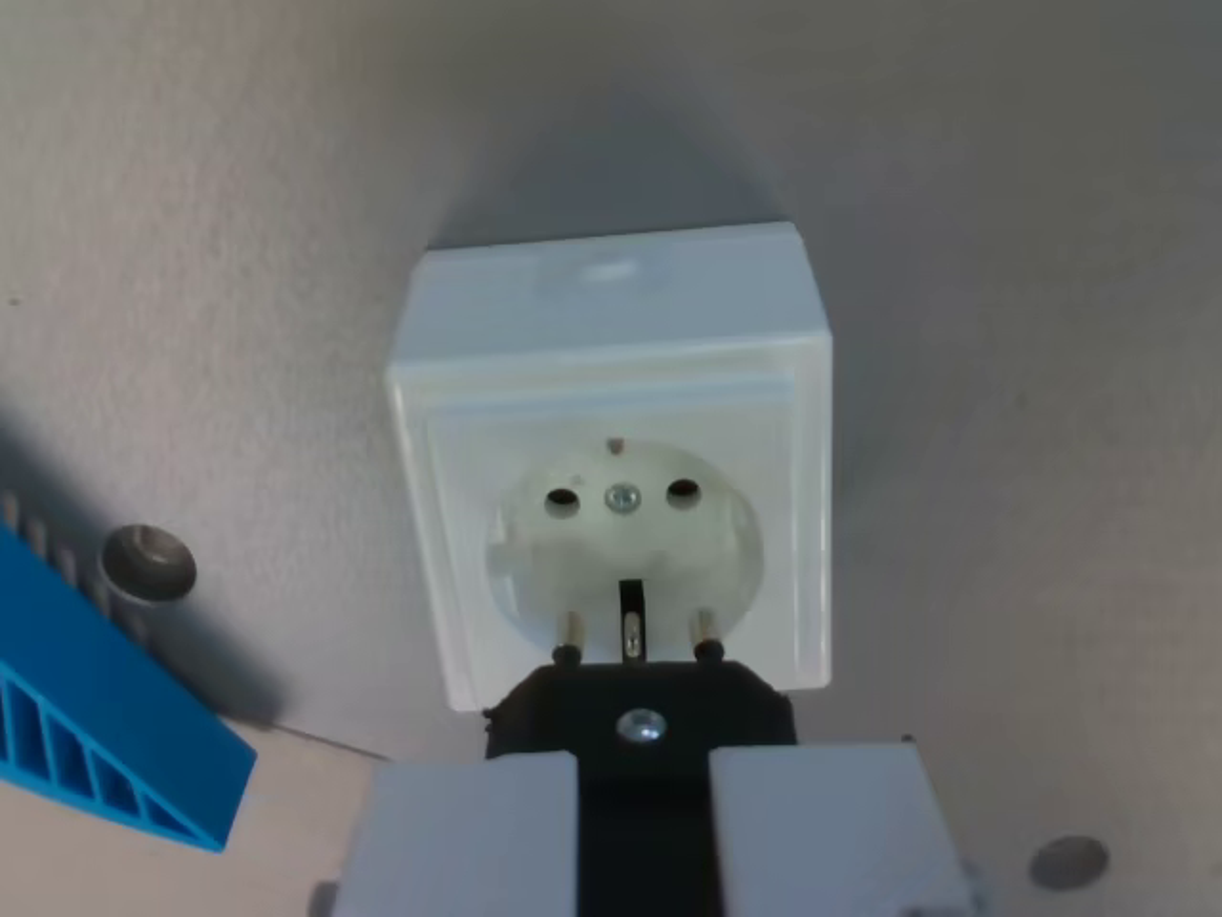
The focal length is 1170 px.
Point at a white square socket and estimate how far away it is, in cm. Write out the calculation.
Position in the image: (613, 402)
Edge pixels: (408, 480), (829, 453)
Size in the image = √((829 - 408)² + (480 - 453)²) = 422 px
True size ≈ 5.9 cm
Distance from the camera = focal length · true size / size in the image = 1170 · 5.9 / 422 = 16.4 cm
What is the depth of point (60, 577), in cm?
22.1
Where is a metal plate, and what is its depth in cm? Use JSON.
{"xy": [231, 172], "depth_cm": 19.2}
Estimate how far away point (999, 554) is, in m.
0.23
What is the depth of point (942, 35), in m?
0.18
